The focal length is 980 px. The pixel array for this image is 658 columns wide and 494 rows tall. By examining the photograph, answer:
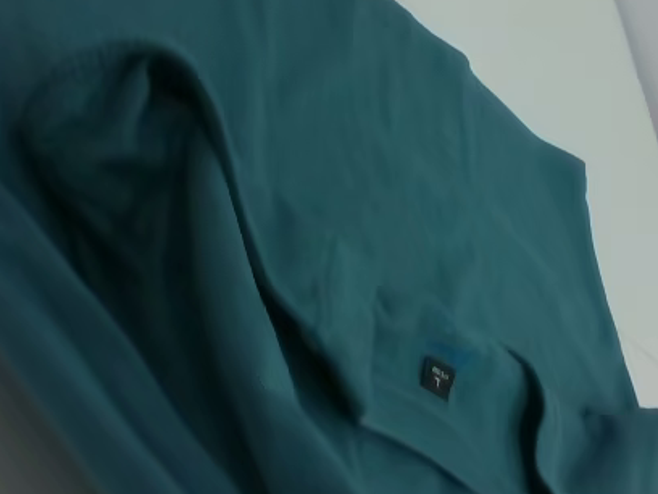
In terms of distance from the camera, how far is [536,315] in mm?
539

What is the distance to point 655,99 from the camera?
1.057 metres

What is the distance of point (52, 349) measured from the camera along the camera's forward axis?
237 millimetres

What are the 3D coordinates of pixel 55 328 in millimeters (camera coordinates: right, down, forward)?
(-68, 20, 241)

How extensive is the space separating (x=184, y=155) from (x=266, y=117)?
9.3 centimetres

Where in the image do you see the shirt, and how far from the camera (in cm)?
(270, 276), 33.5 cm

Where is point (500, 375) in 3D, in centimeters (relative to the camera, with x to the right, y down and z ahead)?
(7.9, 5.9, 45.5)

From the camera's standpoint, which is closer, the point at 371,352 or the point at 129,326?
the point at 129,326

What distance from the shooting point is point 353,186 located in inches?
16.52

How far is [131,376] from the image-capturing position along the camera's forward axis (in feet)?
0.832

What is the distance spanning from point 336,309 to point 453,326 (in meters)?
0.091

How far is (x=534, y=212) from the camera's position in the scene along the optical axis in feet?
1.971

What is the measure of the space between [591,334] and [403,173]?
0.672 feet

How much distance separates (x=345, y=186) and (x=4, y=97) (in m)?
0.178

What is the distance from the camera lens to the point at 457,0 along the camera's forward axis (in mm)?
645

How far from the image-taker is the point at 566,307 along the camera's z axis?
58.7 cm

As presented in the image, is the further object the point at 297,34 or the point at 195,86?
the point at 297,34

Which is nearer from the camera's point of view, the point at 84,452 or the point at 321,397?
the point at 84,452
